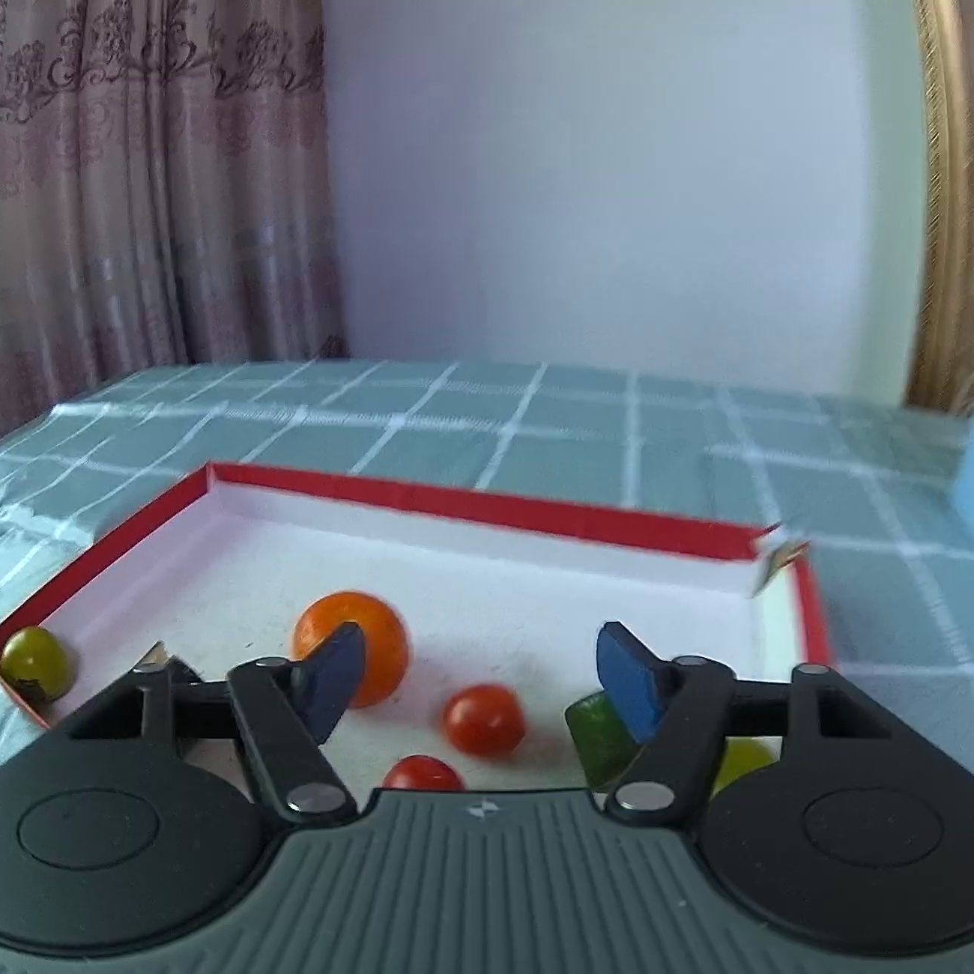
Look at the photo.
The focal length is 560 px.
### What distance separates the red cherry tomato at (481, 718) from the camera (mm)? Number only.
169

### How wide do my fingers need to spread to hold the red cherry tomato at (481, 718) (mm)? Number only.
27

### How far from the red cherry tomato at (481, 718) is the green round fruit at (36, 664) (mm)? Number only.
185

